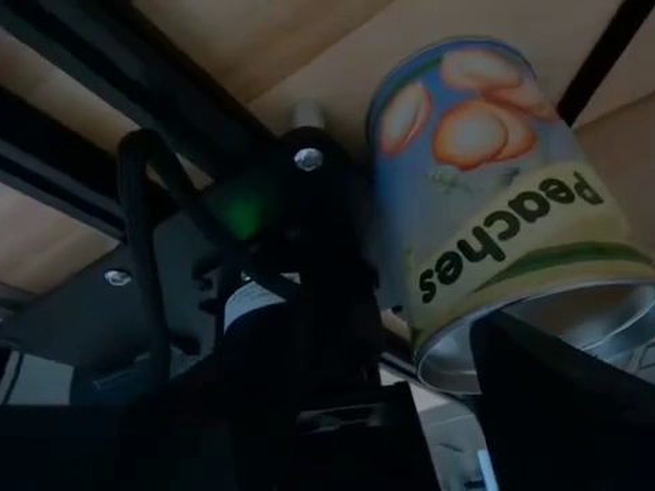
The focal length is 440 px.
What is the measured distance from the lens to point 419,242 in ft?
0.396

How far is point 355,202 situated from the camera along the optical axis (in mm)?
176

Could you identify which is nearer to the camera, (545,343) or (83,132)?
(545,343)

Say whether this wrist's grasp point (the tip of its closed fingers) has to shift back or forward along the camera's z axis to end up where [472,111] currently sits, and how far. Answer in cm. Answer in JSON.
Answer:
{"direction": "forward", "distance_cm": 2.0}

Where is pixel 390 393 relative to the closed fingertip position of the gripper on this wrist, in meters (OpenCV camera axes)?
(0.005, 0.033, 0.049)

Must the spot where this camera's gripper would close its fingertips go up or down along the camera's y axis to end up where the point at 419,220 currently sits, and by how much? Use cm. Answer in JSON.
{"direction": "up", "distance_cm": 2.7}

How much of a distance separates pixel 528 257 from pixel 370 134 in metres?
0.088

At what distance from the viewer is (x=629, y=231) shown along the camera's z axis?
10.4cm

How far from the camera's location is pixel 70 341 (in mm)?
248

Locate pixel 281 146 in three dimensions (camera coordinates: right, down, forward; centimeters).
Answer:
(-1.6, -3.4, 15.5)

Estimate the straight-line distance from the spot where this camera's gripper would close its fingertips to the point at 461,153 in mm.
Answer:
52

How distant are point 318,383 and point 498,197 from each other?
0.088 meters

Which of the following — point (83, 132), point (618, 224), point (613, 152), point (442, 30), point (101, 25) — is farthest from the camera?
point (613, 152)

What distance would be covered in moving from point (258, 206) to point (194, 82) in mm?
49

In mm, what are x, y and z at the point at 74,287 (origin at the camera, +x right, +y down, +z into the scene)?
(-118, 20, 214)

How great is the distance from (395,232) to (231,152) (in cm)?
6.7

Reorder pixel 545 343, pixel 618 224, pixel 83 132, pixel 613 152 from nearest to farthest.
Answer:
pixel 545 343 → pixel 618 224 → pixel 83 132 → pixel 613 152

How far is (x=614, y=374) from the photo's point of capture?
6.6cm

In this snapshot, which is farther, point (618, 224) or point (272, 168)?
point (272, 168)

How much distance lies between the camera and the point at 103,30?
0.125 m

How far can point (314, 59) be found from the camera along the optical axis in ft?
0.503

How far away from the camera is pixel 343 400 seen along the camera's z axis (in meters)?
0.154

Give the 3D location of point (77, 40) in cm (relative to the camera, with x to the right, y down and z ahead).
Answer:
(-6.9, -5.7, 12.6)

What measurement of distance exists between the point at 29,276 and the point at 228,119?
0.157 m

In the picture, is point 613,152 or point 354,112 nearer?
point 354,112

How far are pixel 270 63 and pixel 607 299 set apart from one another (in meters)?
0.132

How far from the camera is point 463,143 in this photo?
4.84 inches
